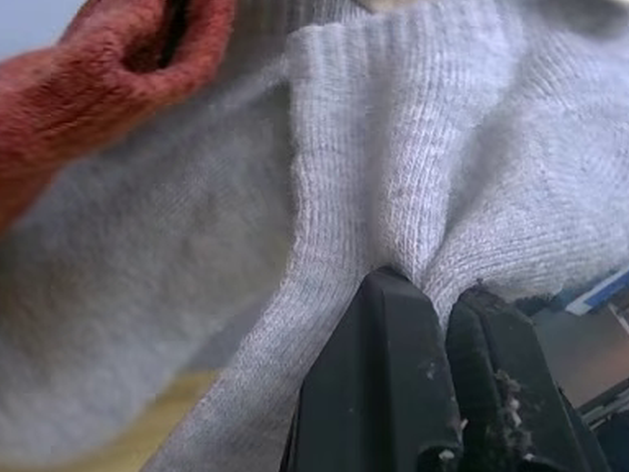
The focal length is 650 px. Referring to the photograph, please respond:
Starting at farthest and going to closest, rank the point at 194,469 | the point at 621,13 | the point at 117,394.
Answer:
the point at 117,394
the point at 621,13
the point at 194,469

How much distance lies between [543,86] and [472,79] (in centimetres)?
1.4

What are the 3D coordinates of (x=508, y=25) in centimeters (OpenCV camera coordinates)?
(3.8, -4.1, 12.5)

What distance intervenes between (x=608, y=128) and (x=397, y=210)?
4.5cm

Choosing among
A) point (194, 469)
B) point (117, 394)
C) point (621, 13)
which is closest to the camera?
point (194, 469)

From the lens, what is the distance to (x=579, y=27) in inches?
4.92

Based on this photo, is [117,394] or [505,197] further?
[117,394]

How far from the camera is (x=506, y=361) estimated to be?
0.230ft

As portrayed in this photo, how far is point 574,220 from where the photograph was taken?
10.1 cm

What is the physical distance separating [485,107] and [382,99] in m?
0.018

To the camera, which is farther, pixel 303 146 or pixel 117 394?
pixel 117 394

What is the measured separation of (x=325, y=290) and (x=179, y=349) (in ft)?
0.348

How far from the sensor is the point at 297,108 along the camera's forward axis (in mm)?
124

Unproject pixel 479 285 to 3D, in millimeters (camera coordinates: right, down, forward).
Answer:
(23, 7, 90)

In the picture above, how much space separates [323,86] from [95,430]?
0.143 meters

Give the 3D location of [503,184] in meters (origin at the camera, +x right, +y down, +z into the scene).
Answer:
(0.030, -0.008, 0.101)

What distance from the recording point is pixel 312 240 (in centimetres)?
10.8

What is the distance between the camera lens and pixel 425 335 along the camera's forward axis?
7.2 centimetres

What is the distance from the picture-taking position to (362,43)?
0.125 metres

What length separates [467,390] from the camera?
0.069 metres

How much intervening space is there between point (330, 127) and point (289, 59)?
22 millimetres

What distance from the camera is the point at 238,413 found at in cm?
9.5
